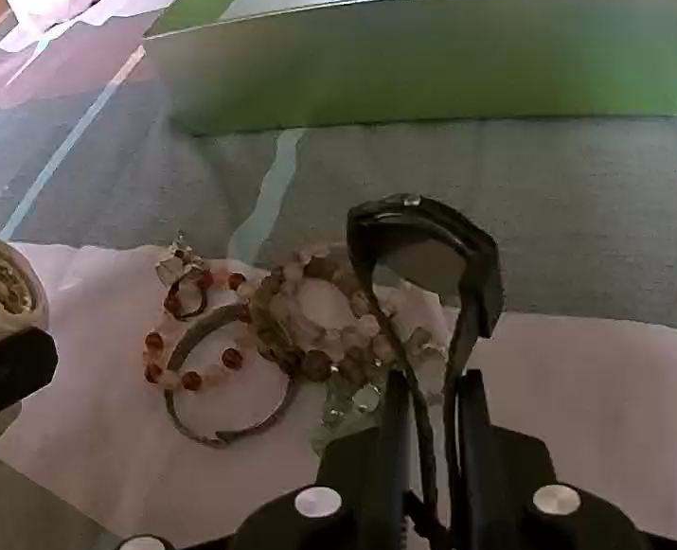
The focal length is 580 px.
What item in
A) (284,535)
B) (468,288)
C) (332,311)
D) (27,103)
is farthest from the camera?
(27,103)

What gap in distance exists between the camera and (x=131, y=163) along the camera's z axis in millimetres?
342

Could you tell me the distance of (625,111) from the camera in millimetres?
240

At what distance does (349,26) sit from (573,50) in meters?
0.099

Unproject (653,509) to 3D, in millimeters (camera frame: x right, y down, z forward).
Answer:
(93, 74, 150)

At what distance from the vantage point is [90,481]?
0.218m

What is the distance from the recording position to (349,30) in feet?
0.804

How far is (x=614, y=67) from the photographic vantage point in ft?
0.729

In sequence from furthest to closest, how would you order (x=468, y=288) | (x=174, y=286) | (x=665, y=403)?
(x=174, y=286)
(x=665, y=403)
(x=468, y=288)

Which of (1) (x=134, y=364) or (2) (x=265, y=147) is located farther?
(2) (x=265, y=147)

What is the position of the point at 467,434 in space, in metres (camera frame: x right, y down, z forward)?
(0.021, 0.027, 0.093)

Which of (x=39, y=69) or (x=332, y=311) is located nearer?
(x=332, y=311)

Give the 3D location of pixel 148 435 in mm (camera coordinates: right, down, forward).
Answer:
(-79, 65, 223)

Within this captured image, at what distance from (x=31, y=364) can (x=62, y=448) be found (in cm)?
9.5

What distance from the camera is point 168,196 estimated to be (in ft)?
1.016

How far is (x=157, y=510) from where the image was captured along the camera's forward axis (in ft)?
0.665

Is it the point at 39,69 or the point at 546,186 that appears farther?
the point at 39,69

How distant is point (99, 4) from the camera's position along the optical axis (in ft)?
1.856

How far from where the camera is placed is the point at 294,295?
241 millimetres

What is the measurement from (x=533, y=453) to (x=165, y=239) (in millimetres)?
240

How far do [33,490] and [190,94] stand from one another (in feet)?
0.713

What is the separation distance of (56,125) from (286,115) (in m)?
0.231

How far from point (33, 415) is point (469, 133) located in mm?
252
